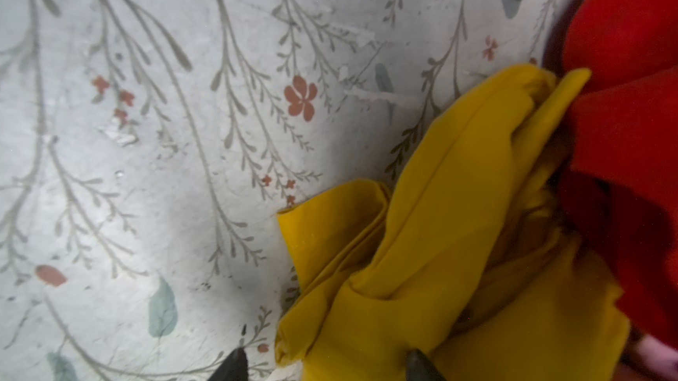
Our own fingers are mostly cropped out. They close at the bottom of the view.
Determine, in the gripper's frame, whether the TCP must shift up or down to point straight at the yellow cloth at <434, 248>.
up
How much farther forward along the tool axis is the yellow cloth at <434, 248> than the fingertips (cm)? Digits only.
1.4
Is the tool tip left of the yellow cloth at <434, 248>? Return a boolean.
True
